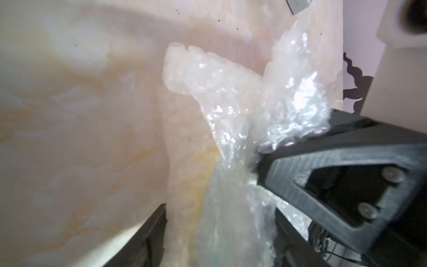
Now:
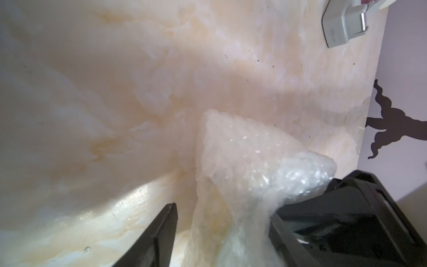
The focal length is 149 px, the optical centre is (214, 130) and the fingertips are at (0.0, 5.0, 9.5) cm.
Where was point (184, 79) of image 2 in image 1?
[124, 34]
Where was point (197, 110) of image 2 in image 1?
[150, 73]
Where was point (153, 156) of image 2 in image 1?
[96, 133]
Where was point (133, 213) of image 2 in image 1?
[77, 211]
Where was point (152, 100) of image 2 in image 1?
[81, 58]
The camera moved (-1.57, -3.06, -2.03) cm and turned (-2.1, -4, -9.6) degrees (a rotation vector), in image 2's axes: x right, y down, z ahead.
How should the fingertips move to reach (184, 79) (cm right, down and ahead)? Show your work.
In image 1: (124, 34)
Lens distortion: small
Without the rotation = (124, 34) rotated by (2.1, 4, 9.6) degrees = (153, 17)
Disparity in y = 17 - 79 = -62 px
Pixels from centre = 17 - 130 = -113 px
Depth = (focal length × move down - pixels from centre × move ahead) / disparity = (149 × (-3.06) - (-113) × (-2.03)) / (-62) = (-455.94 - 229.39) / (-62) = -685.33 / (-62) = 11.1 cm
Right of the camera ≈ -2.2 cm
Down from the camera ≈ -3.5 cm
From the fingertips = (right, down, depth) - fingertips = (-2.2, -3.5, 11.1) - (0.0, 5.0, 9.5) = (-2.2, -8.5, 1.6) cm
Is that point where the fingertips would close? no
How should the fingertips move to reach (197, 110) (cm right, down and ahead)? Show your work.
In image 1: (150, 73)
Lens distortion: small
Without the rotation = (150, 73) rotated by (2.1, 4, 9.6) degrees = (172, 59)
Disparity in y = 59 - 110 = -51 px
Pixels from centre = 59 - 130 = -71 px
Depth = (focal length × move down - pixels from centre × move ahead) / disparity = (149 × (-3.06) - (-71) × (-2.03)) / (-51) = (-455.94 - 144.13) / (-51) = -600.07 / (-51) = 11.8 cm
Right of the camera = (x - centre x) × depth / focal length = (197 - 214) × 11.8 / 149 = -1.3 cm
Down from the camera = (y - centre y) × depth / focal length = (110 - 130) × 11.8 / 149 = -1.6 cm
From the fingertips = (right, down, depth) - fingertips = (-1.3, -1.6, 11.8) - (0.0, 5.0, 9.5) = (-1.3, -6.6, 2.3) cm
Is that point where the fingertips would close? no
